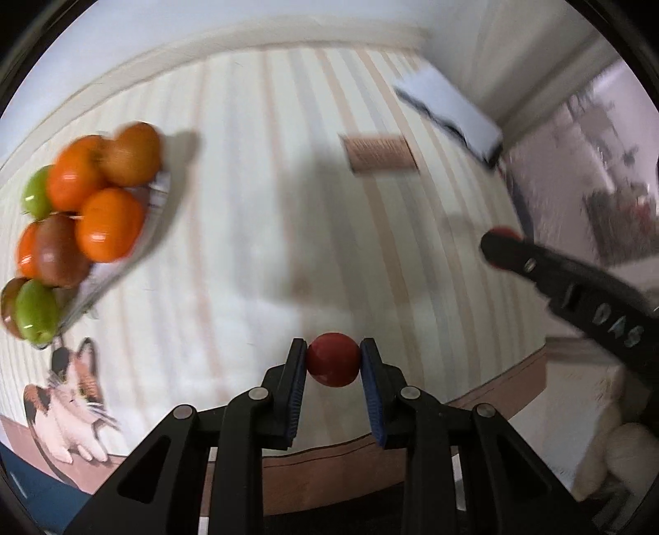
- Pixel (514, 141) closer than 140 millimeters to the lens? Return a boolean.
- false
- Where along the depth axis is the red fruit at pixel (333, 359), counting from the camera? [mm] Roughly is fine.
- From where the picture was taken, the red fruit at pixel (333, 359) is about 107 millimeters away.
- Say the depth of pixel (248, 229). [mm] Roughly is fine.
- From the lens, pixel (248, 229) is about 198 millimeters away.
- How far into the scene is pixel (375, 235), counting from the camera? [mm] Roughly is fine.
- The camera is separated from pixel (375, 235) by 214 millimeters.
